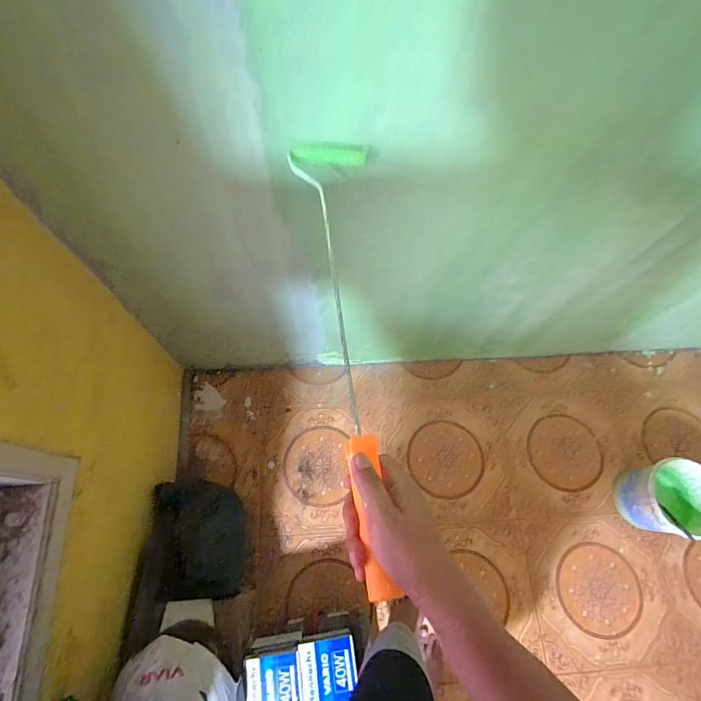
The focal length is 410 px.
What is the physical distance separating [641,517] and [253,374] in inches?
49.95

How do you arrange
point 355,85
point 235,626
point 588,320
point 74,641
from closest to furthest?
point 355,85, point 74,641, point 235,626, point 588,320

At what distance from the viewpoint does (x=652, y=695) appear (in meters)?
1.070

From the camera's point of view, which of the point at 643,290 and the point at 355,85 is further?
the point at 643,290

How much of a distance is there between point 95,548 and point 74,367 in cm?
38.1

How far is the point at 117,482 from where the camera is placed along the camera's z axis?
91.0 centimetres

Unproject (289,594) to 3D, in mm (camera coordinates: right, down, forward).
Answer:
(-167, 673, 1093)

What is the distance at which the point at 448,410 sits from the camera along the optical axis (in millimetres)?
1385

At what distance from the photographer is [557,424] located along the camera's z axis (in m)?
1.323

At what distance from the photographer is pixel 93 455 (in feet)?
2.709

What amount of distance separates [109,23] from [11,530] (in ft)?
2.489

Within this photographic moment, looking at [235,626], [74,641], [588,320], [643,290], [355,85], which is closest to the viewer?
[355,85]

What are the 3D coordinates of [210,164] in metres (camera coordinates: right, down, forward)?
(-0.216, -0.286, 0.633)

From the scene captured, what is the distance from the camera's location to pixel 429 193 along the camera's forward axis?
0.719 meters

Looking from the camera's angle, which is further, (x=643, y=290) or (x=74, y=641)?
(x=643, y=290)

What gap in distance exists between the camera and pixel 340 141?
594mm

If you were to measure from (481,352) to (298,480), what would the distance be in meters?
0.759

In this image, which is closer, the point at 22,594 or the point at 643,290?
the point at 22,594

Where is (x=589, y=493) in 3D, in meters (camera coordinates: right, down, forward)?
(0.752, 0.455, 1.269)

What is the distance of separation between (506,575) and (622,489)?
440 millimetres

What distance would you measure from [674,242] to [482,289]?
41.0 cm

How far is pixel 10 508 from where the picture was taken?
0.675 metres

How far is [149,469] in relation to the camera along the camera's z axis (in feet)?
3.487
